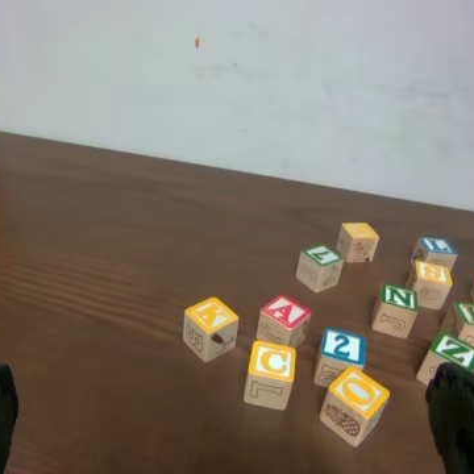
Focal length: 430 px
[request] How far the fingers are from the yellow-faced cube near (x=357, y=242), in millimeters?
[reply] 367 mm
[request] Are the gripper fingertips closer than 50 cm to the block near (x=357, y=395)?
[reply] yes
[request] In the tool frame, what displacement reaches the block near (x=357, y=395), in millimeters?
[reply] 86 mm right, then 133 mm down, then 124 mm forward
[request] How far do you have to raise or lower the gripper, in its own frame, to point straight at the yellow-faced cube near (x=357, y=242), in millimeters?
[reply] 124 mm down
